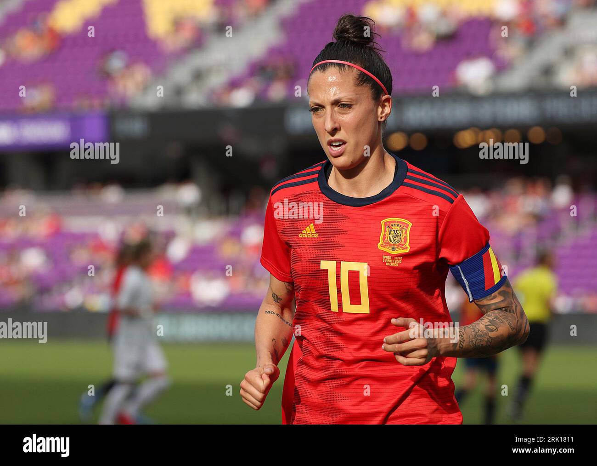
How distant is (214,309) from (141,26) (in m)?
12.0

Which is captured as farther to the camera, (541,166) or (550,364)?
(541,166)

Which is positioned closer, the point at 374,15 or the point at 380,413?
the point at 380,413

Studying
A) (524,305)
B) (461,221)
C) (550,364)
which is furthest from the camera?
(550,364)

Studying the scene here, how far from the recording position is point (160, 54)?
86.8ft

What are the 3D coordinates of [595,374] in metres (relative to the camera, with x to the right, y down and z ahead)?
(4.92, 2.33, 13.85)

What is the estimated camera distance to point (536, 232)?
2011 cm

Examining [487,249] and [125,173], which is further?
[125,173]

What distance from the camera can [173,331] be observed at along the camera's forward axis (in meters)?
20.2

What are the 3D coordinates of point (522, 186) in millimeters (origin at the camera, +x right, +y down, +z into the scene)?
(5891, -1232, 22031)

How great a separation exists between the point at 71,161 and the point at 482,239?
86.0 ft

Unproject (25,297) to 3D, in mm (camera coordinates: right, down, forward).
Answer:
(-7403, 1743, 22703)

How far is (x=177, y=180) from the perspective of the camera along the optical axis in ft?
88.6

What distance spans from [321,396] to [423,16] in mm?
21567

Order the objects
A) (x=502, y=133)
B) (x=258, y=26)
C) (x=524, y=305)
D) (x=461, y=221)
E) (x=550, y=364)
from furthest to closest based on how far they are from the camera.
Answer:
1. (x=258, y=26)
2. (x=502, y=133)
3. (x=550, y=364)
4. (x=524, y=305)
5. (x=461, y=221)

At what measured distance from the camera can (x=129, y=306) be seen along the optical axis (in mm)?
8500

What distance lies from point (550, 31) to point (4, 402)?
16.8 m

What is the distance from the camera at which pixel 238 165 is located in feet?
87.0

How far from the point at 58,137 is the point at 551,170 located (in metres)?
13.9

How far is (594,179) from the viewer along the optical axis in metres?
23.1

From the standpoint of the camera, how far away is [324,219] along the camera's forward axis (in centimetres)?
331

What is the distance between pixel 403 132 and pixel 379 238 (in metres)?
18.6

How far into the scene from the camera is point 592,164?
23234mm
